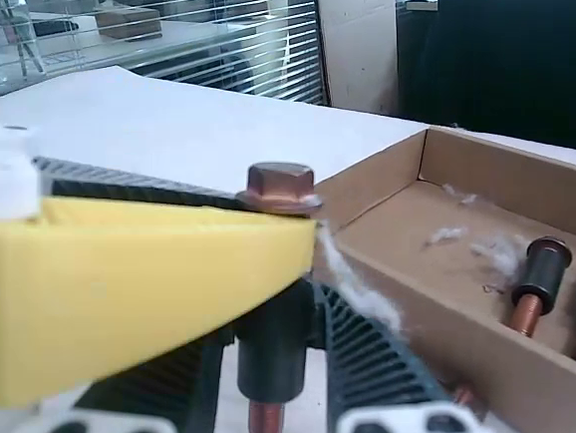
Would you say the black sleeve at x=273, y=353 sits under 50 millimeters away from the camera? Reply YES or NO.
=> NO.
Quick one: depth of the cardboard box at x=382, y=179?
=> The camera is 319 millimeters from the cardboard box at x=382, y=179.
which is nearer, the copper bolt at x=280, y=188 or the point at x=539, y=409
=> The copper bolt at x=280, y=188 is closer.
